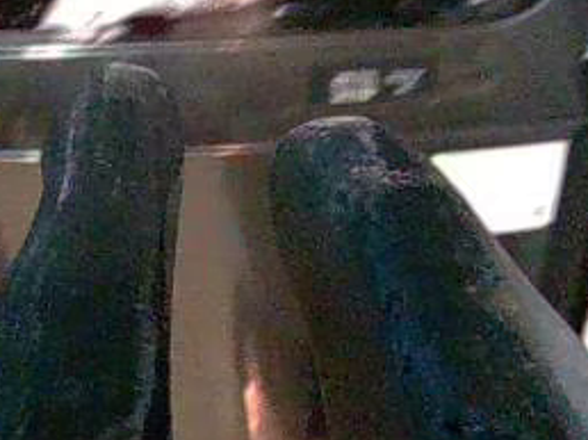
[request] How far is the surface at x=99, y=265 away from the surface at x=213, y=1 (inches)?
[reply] about 16.0 inches
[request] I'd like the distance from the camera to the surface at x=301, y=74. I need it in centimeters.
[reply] about 38.4 centimeters
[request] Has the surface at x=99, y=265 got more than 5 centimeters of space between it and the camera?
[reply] yes
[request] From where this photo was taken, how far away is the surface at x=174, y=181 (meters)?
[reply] about 0.088 meters
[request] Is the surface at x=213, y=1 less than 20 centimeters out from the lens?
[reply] no
